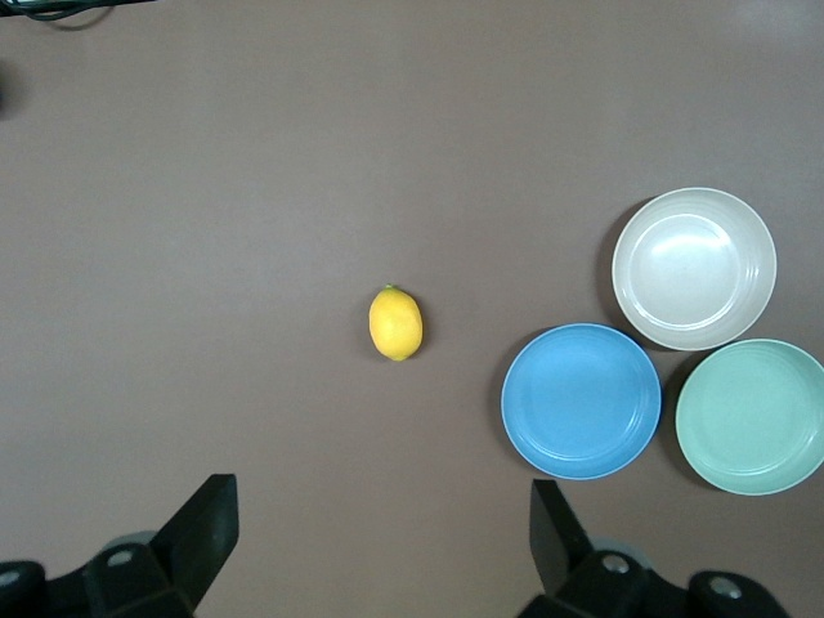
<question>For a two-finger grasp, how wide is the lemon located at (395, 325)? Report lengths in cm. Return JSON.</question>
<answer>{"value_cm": 6.1}</answer>
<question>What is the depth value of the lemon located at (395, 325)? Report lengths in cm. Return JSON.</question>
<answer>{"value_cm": 58.2}</answer>
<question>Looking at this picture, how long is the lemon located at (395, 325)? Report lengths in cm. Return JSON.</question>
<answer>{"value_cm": 8.7}</answer>
